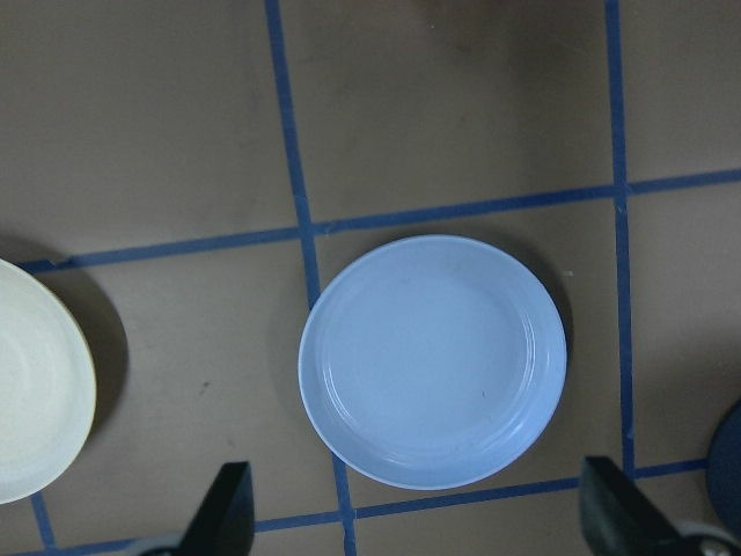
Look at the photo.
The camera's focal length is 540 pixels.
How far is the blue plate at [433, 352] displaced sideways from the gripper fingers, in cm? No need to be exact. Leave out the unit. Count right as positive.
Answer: 3
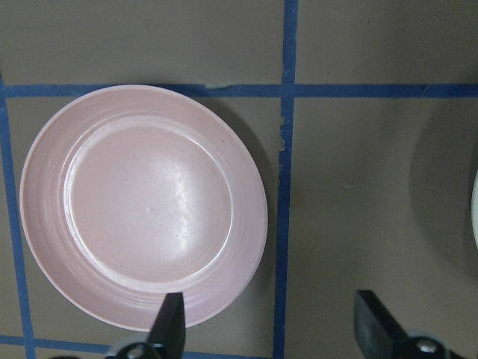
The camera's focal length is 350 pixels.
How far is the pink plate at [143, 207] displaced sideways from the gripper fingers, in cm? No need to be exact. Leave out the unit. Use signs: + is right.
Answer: -10
